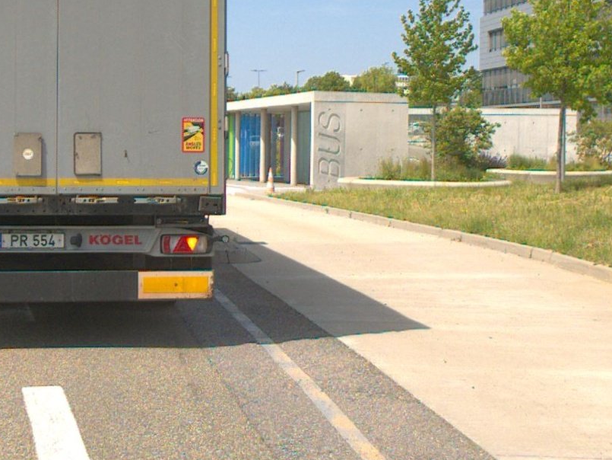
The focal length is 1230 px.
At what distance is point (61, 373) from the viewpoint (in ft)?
27.7

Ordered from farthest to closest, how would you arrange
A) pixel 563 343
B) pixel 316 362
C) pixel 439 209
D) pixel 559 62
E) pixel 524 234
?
pixel 559 62
pixel 439 209
pixel 524 234
pixel 563 343
pixel 316 362

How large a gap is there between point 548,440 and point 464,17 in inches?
1127

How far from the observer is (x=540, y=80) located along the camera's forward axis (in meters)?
26.9

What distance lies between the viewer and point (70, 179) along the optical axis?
876 centimetres

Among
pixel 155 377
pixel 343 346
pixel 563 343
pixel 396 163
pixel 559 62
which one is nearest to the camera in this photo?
pixel 155 377

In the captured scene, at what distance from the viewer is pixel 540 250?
17304 millimetres

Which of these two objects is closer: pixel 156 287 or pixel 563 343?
pixel 156 287

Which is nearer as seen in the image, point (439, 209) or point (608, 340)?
point (608, 340)

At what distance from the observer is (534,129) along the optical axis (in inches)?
2255

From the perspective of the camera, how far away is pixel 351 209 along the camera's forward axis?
90.7 feet

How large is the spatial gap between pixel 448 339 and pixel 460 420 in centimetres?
313

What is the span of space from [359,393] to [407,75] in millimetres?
27164

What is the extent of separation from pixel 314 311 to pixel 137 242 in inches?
111

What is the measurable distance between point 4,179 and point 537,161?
130 ft

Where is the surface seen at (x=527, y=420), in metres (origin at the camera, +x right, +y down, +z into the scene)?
(1.23, 1.01, 7.14)

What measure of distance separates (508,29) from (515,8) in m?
0.93

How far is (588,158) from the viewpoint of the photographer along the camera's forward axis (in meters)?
47.6

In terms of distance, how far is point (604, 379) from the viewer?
8.46m

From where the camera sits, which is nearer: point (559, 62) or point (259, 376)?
point (259, 376)

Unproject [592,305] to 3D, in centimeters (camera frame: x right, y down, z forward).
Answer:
(280, 70, 1253)

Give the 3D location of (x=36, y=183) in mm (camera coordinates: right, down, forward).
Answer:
(-1945, -310, 8714)

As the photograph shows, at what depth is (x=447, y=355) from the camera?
362 inches
